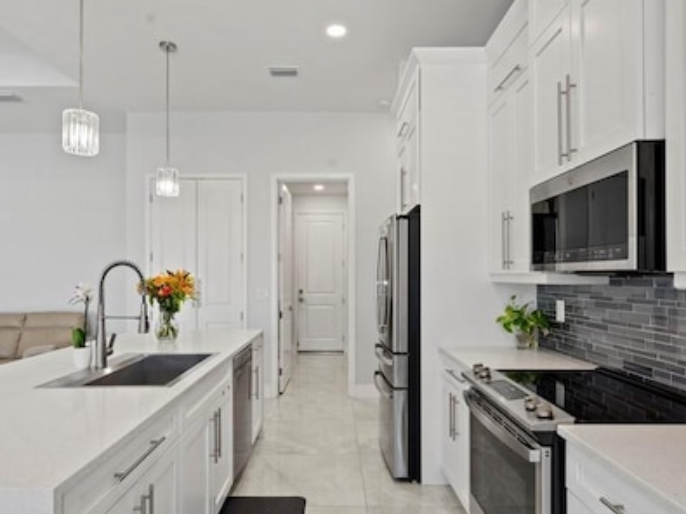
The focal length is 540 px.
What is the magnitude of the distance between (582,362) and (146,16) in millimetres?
3446

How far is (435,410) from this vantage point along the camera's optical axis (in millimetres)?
3244

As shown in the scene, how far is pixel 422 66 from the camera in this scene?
332 cm

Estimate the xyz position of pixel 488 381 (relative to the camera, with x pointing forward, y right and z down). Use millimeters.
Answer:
(2129, 575, 494)

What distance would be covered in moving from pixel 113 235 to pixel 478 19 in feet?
15.3

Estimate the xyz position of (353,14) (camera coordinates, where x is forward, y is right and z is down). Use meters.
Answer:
(3.75, 0.07, -1.61)

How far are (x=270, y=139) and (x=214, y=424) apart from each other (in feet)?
12.9

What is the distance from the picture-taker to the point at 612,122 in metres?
1.74

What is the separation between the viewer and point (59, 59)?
14.6 ft

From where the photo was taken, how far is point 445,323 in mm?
3272

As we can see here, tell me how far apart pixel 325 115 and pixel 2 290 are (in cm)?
431

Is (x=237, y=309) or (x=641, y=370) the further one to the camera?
(x=237, y=309)

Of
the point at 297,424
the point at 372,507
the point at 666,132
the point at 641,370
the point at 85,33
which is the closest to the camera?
the point at 666,132

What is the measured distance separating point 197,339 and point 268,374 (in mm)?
2307

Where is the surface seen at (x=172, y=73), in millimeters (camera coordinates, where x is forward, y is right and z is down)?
(4737, -1465, -1562)

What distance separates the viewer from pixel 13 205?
640 cm

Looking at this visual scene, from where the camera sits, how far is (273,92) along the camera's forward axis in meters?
5.25

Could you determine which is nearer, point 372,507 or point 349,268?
point 372,507

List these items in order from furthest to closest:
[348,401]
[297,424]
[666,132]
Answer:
[348,401], [297,424], [666,132]

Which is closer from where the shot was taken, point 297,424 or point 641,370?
point 641,370

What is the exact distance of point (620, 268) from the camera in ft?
5.42

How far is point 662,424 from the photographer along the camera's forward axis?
1498 mm

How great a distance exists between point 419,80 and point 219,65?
199 centimetres
